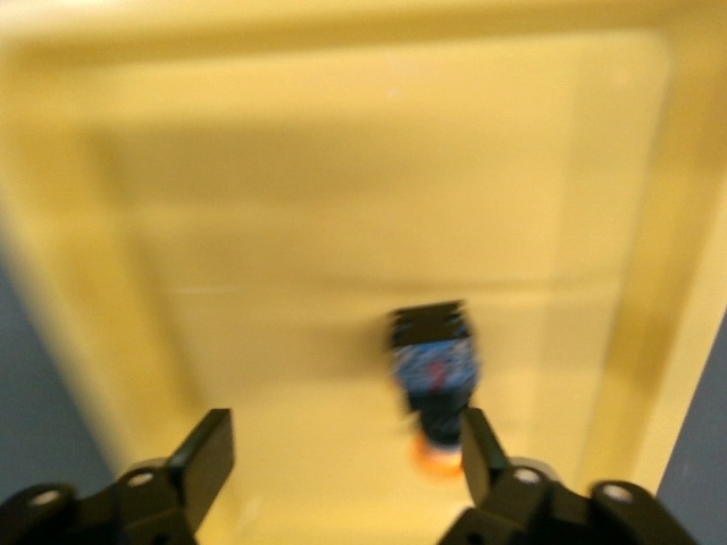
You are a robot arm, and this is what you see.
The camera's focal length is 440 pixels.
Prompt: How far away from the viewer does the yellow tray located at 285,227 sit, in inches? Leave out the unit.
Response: 7.4

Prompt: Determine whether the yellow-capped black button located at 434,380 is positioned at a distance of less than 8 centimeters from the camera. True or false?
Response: False.

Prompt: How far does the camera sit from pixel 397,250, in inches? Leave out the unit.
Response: 7.5

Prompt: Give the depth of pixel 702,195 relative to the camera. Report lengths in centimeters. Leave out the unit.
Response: 15.5

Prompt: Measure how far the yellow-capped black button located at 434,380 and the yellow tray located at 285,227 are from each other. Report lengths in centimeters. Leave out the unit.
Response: 9.1

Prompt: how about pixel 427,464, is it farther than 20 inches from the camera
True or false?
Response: False.

